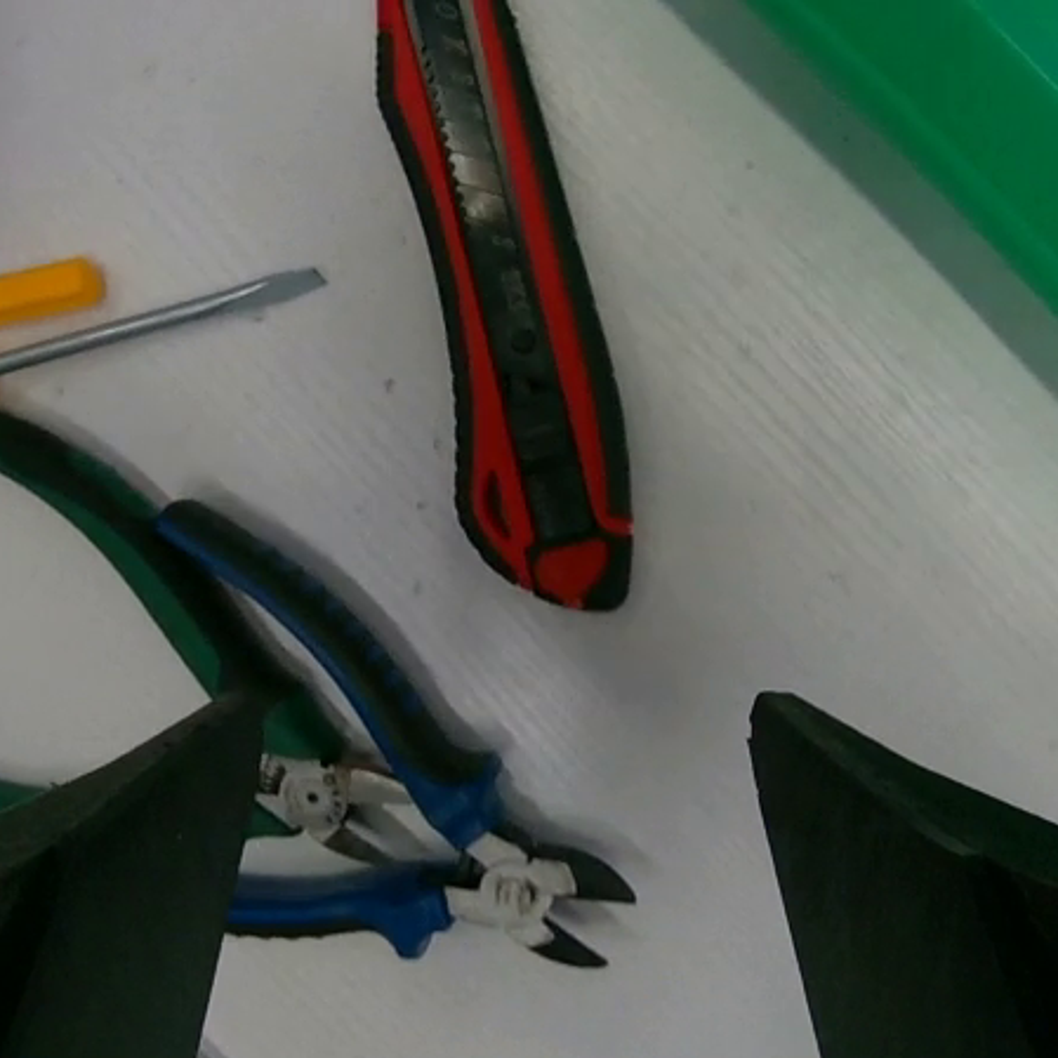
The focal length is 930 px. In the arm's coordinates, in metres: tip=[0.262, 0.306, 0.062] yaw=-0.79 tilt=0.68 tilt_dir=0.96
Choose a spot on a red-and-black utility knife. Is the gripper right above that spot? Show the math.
Red-and-black utility knife: pixel (540, 477)
Spot straight below the gripper: (550, 611)
Error right in the image: about 0.001 m
Error up in the image: about 0.033 m
Image right, in the arm's axes = (cos(yaw), sin(yaw)) = (cos(-0.79), sin(-0.79)) = (0.704, -0.710)
Image up, in the arm's axes = (-sin(yaw), cos(yaw)) = (0.710, 0.704)
Move = error right * image right + error up * image up = 0.001 * (0.704, -0.710) + 0.033 * (0.710, 0.704) = (0.024, 0.023) m
Target = tip + move = (0.262, 0.306) + (0.024, 0.023) = (0.286, 0.329) m
Distance to move = sqrt(0.024^2 + 0.023^2) = 0.033 m
Lined up (within 0.02 m)? 0.033 >= 0.02, so no
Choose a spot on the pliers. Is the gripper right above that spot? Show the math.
Pliers: pixel (505, 882)
Spot straight below the gripper: (550, 611)
Error right in the image: about -0.009 m
Error up in the image: about -0.064 m
Image right, in the arm's axes = (cos(yaw), sin(yaw)) = (cos(-0.79), sin(-0.79)) = (0.704, -0.710)
Image up, in the arm's axes = (-sin(yaw), cos(yaw)) = (0.710, 0.704)
Move = error right * image right + error up * image up = -0.009 * (0.704, -0.710) + (-0.064) * (0.710, 0.704) = (-0.052, -0.039) m
Target = tip + move = (0.262, 0.306) + (-0.052, -0.039) = (0.210, 0.267) m
Distance to move = sqrt((-0.052)^2 + (-0.039)^2) = 0.065 m
Lined up (within 0.02 m)? 0.065 >= 0.02, so no
